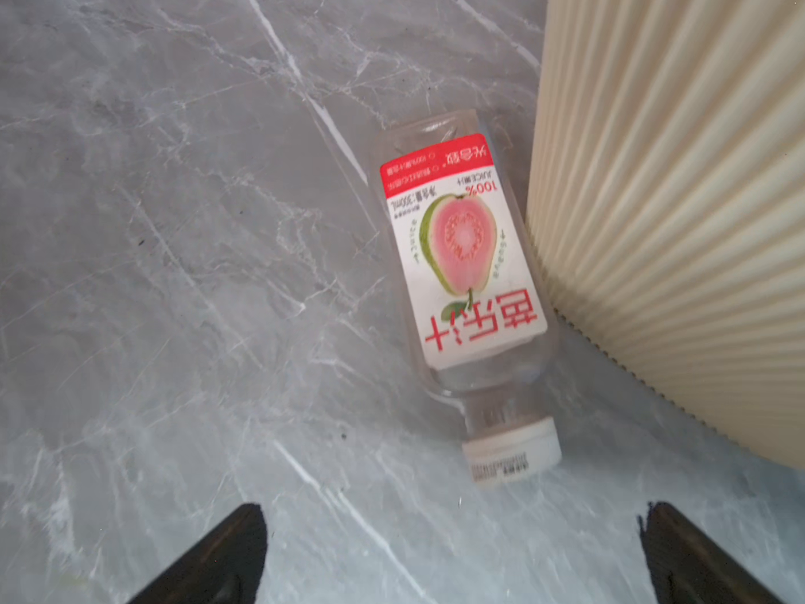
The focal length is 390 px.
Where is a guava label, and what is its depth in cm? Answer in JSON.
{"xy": [461, 249], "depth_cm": 16.4}
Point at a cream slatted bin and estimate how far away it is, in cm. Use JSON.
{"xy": [774, 194], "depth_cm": 6.4}
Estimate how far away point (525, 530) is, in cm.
17.9
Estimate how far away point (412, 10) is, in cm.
26.2
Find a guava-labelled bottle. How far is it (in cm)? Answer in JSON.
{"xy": [475, 306], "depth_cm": 15.8}
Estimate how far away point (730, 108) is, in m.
0.061
